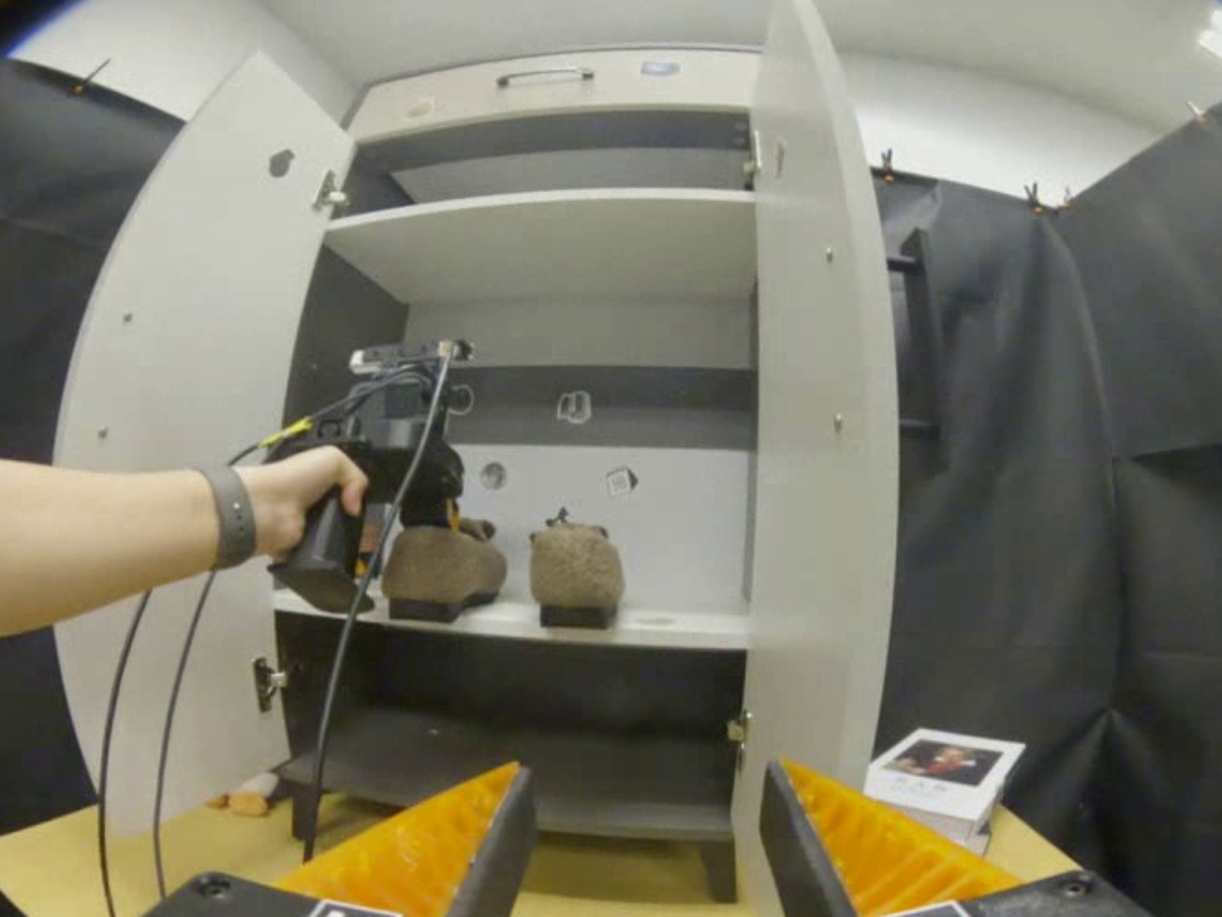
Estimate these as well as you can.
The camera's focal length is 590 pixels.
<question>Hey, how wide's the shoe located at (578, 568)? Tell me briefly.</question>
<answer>roughly 2.7 inches</answer>
